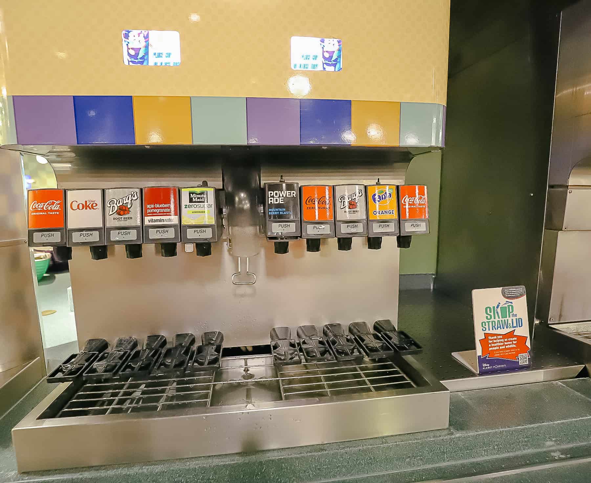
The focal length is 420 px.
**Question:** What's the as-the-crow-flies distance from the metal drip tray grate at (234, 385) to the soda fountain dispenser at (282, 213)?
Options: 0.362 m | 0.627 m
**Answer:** 0.362 m

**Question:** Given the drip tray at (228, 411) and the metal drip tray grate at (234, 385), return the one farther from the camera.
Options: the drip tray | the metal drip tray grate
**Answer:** the metal drip tray grate

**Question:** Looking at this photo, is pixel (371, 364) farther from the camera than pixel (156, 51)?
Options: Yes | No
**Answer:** Yes

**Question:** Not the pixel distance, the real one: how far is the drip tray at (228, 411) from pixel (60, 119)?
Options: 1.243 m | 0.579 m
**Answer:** 0.579 m

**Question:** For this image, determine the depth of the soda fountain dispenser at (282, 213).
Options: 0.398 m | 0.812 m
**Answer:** 0.812 m

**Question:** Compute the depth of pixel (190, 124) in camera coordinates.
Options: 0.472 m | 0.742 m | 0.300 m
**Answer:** 0.742 m

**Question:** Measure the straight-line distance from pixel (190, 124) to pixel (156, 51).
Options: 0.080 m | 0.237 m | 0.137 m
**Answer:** 0.137 m

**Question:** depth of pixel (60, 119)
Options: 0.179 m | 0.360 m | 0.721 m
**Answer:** 0.721 m

